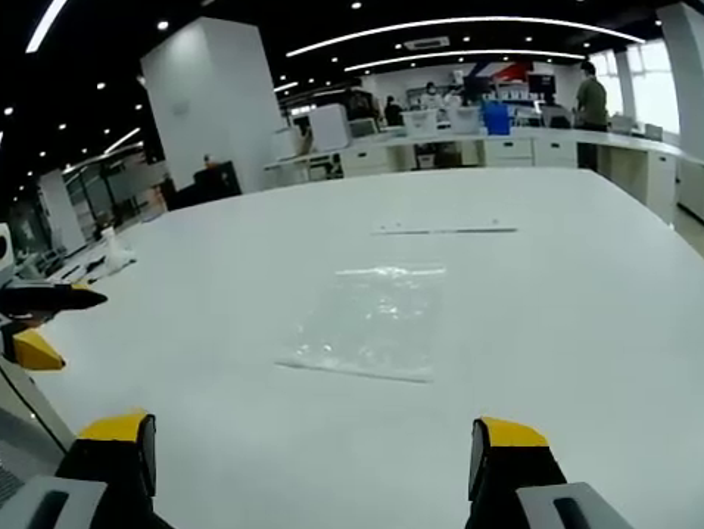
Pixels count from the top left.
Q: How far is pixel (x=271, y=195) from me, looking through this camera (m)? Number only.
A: 1.25
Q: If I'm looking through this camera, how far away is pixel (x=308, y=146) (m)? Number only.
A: 2.51
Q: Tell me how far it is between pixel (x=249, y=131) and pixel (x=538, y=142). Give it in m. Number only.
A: 2.37
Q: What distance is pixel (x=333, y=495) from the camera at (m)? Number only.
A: 0.18
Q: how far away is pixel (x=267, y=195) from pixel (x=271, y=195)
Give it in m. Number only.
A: 0.04
